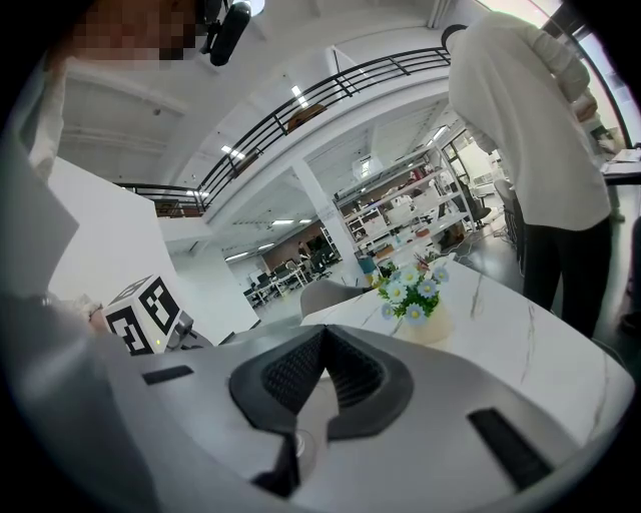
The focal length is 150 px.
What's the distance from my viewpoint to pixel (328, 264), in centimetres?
522.1
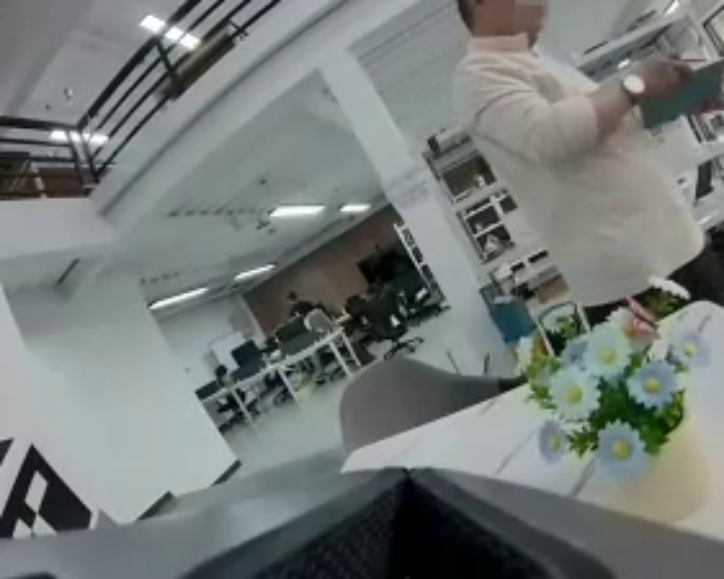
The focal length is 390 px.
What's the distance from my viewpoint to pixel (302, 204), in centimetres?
489.6
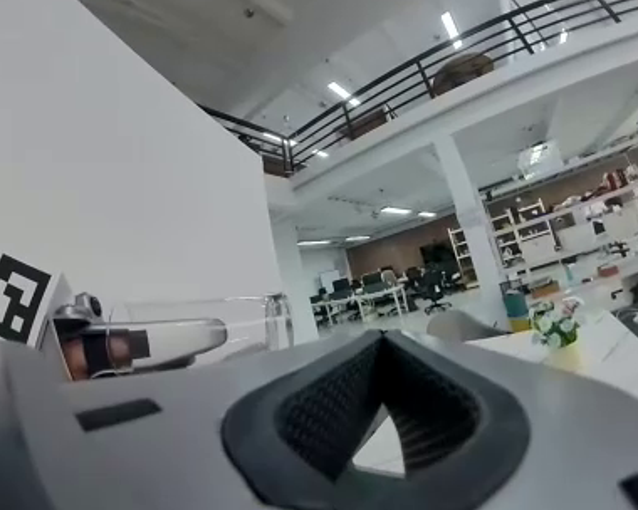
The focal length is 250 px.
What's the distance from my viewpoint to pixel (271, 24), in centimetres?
344.5
